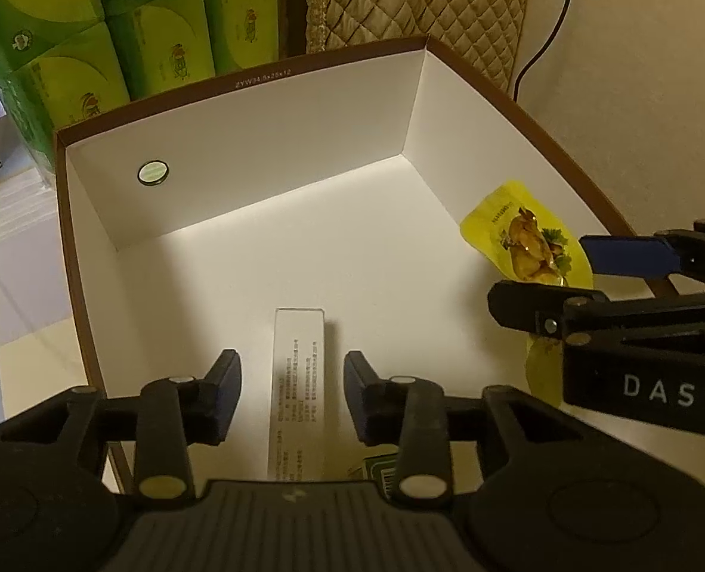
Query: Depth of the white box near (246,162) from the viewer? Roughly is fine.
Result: 28 cm.
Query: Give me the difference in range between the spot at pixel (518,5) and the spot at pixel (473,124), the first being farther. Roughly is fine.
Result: 28 cm.
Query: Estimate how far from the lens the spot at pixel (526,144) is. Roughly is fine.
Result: 24 cm.
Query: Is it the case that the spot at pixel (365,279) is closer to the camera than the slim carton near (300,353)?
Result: No.
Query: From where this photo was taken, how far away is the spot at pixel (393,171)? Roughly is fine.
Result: 35 cm.
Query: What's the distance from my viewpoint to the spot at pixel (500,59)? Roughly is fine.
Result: 62 cm.
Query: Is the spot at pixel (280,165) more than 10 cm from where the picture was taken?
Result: Yes.
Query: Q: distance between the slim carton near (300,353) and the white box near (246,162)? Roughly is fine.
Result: 13 cm.
